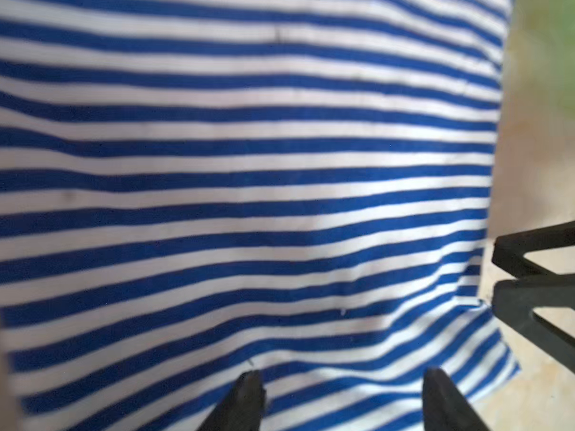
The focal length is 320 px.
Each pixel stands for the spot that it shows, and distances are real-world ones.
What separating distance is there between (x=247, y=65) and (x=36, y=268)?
7.6 cm

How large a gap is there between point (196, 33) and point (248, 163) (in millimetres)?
37

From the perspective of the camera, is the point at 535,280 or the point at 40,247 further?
the point at 535,280

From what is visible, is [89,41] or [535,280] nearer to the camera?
[89,41]

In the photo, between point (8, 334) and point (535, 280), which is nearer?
point (8, 334)

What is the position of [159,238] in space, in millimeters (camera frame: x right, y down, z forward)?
(-37, 6, 105)

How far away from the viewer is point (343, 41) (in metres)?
0.101

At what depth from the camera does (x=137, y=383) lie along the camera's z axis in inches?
4.15

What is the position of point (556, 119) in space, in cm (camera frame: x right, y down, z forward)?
(20.6, -6.9, 21.3)

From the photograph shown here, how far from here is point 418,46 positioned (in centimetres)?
10.9

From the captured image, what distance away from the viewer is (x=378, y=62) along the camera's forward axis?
0.105 metres

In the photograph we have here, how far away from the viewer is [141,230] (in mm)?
103

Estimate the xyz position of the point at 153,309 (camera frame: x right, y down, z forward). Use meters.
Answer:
(-0.039, 0.026, 0.106)

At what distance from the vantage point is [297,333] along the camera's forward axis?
0.408 feet

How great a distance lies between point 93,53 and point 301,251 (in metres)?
0.080

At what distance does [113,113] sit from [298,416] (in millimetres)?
109

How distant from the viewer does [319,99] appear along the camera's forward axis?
0.342ft

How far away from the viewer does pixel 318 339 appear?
127mm

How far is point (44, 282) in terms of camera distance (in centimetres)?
9.6

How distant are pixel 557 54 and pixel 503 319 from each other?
0.214m

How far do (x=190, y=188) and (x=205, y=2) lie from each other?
0.164 ft
